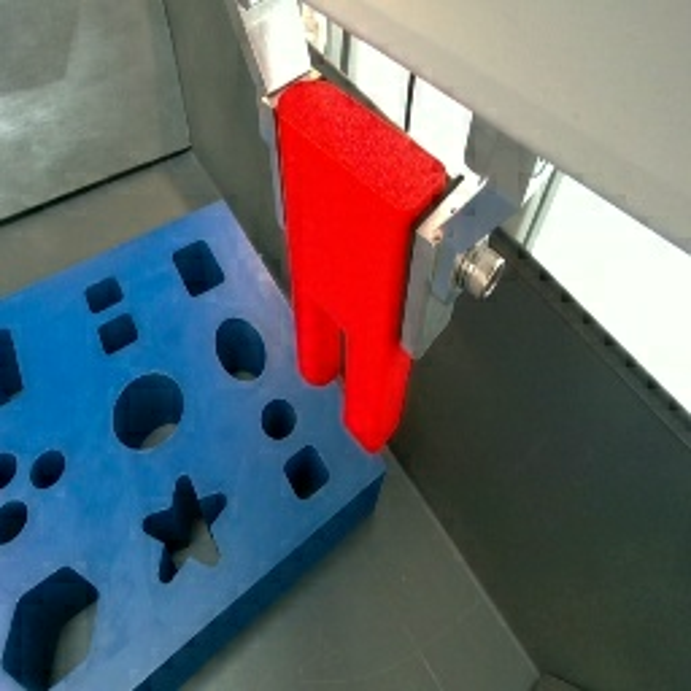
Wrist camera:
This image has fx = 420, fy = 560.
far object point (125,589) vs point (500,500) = point (500,500)
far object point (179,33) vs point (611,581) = point (179,33)
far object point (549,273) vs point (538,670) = point (538,670)
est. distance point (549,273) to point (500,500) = 0.109 m
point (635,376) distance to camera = 0.189 m
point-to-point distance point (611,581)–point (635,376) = 0.085 m
